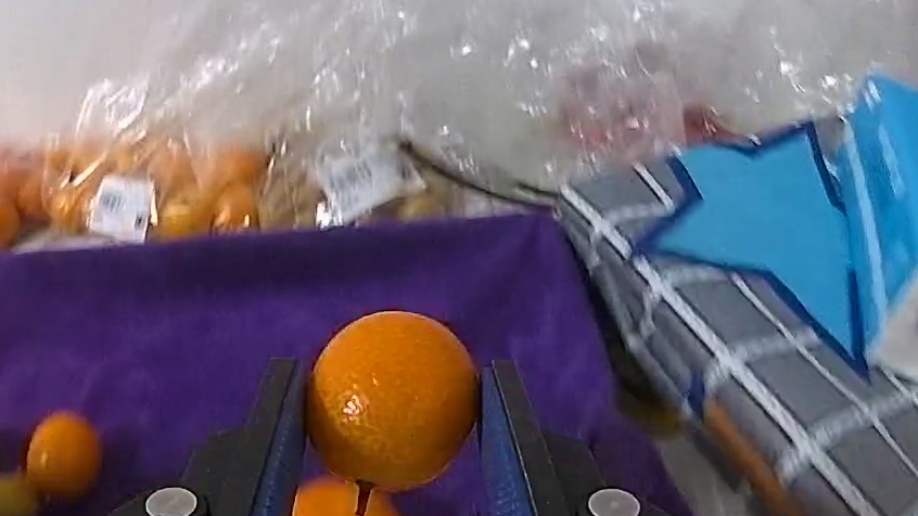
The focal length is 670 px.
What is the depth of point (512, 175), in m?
0.35
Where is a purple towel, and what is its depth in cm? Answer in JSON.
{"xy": [160, 339], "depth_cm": 31.8}
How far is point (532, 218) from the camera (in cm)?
30.6
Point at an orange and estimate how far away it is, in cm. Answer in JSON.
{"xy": [394, 383], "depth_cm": 10.6}
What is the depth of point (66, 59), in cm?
45.8
